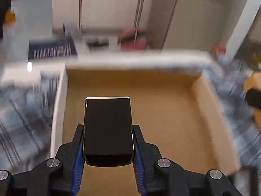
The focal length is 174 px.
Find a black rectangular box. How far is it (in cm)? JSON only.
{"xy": [107, 130], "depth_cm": 10.2}
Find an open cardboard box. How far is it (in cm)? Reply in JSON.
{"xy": [202, 120], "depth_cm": 26.2}
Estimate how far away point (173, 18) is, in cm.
115.7
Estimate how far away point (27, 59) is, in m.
1.391
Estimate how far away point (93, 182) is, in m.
0.186
